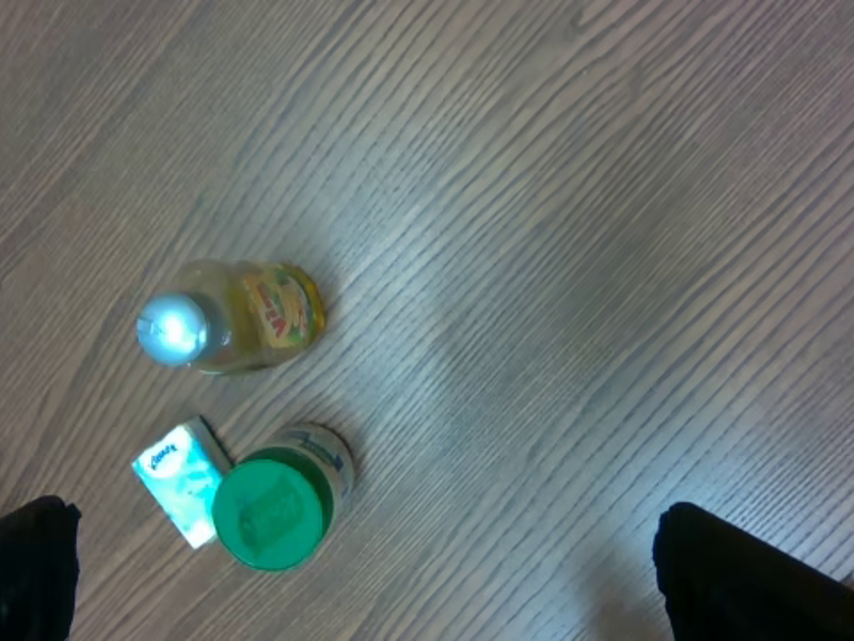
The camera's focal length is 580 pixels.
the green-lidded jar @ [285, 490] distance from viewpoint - 12.6 inches
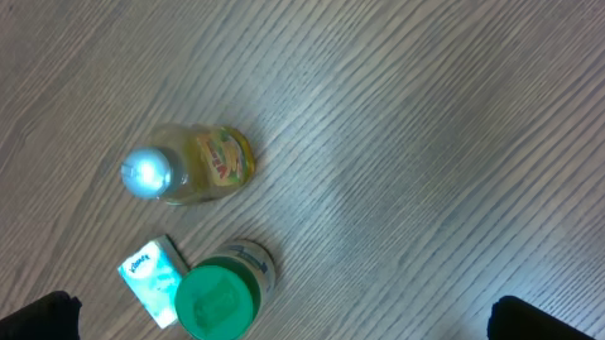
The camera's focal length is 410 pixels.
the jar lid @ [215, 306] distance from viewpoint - 12.8 inches
